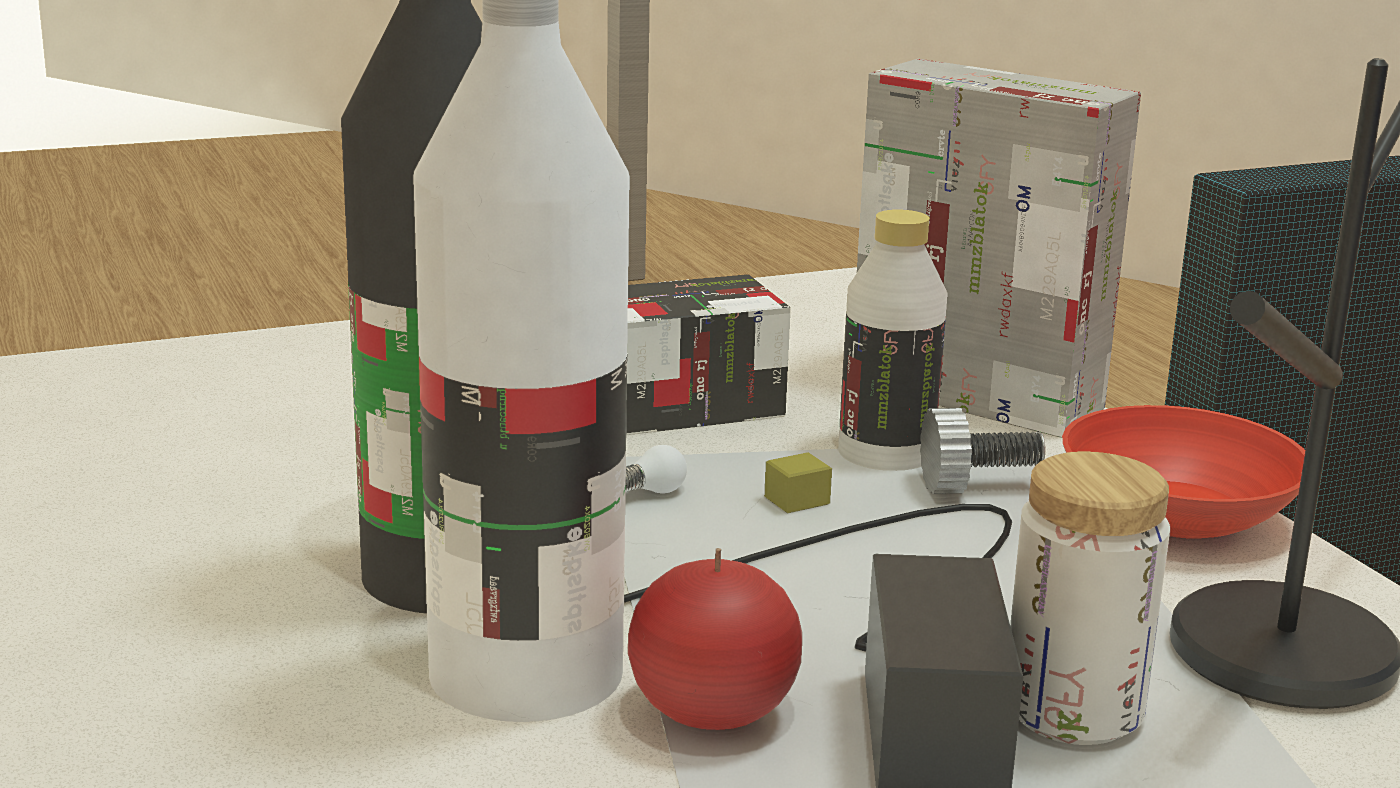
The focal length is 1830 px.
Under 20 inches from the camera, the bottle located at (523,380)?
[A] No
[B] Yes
[A] No
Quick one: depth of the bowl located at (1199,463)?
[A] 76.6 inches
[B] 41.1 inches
[B] 41.1 inches
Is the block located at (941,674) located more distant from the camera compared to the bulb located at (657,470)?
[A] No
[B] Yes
[A] No
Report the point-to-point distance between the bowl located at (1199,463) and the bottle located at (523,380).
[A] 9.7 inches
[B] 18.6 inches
[B] 18.6 inches
